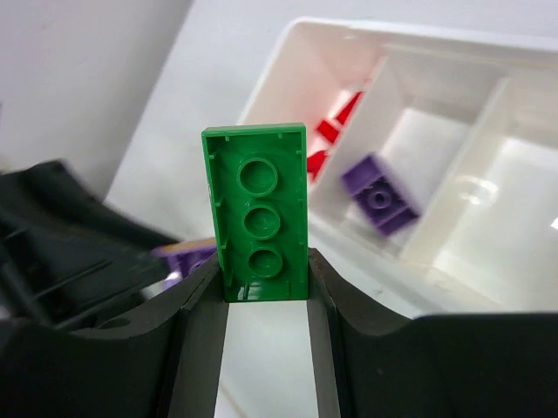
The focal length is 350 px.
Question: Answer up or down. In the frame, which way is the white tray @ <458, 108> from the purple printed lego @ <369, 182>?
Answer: Up

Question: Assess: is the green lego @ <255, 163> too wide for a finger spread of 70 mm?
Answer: No

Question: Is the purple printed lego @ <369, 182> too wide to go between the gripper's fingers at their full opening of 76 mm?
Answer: No

